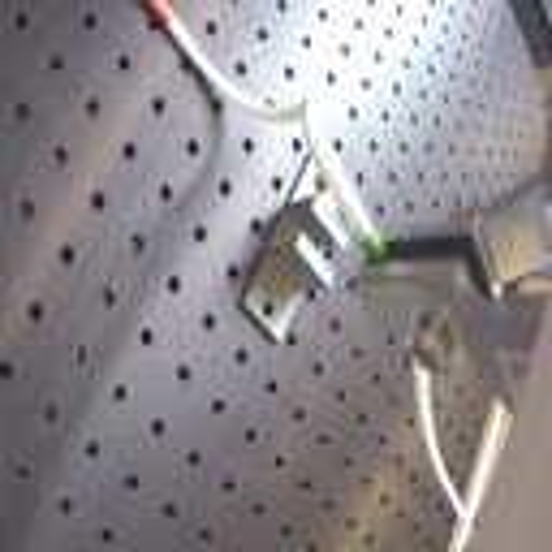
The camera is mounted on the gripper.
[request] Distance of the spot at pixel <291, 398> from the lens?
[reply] Close to 26.5 cm.
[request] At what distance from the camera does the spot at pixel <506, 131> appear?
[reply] Roughly 44.4 cm.
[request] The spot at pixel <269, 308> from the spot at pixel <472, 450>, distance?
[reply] Looks like 25.0 cm.
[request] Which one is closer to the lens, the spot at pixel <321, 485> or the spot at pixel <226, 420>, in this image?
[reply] The spot at pixel <226, 420>, it seems.
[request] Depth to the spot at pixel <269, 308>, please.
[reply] Roughly 25.8 cm from the viewpoint.
